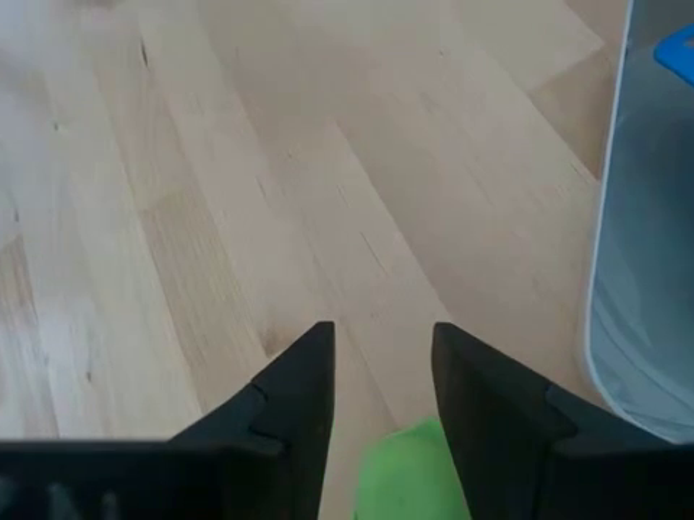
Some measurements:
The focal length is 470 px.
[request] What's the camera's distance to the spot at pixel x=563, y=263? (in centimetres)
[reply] It's 21.9 centimetres away.
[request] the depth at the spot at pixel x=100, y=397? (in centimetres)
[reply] Estimated at 27.7 centimetres.
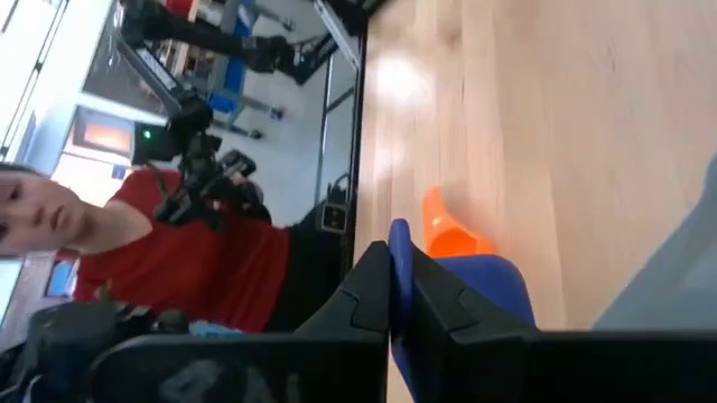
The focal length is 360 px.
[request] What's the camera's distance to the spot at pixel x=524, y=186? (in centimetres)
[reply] It's 36.6 centimetres away.
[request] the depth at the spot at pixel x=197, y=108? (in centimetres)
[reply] Estimated at 65.4 centimetres.
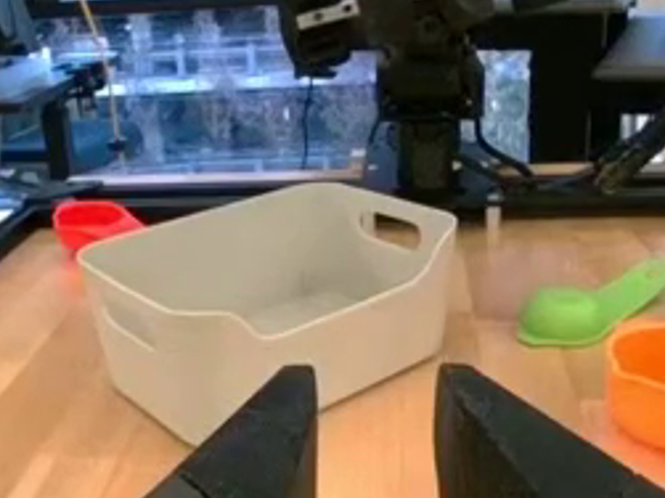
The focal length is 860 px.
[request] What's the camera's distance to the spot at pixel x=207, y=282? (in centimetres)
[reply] It's 57.1 centimetres away.
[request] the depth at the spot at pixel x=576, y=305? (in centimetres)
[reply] Estimated at 54.3 centimetres.
